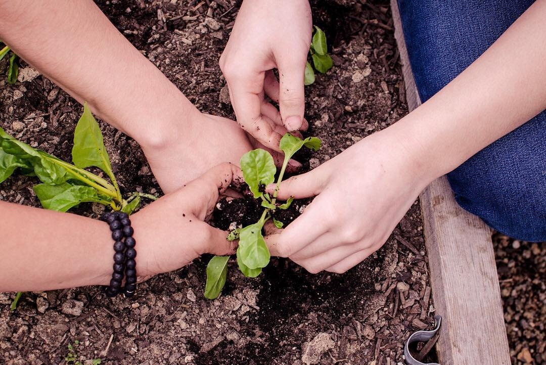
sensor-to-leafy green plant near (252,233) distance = 47 centimeters
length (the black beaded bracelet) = 6 centimeters
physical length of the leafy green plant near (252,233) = 13 centimeters
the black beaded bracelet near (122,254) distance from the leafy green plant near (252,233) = 9 centimeters
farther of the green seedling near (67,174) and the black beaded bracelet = the green seedling
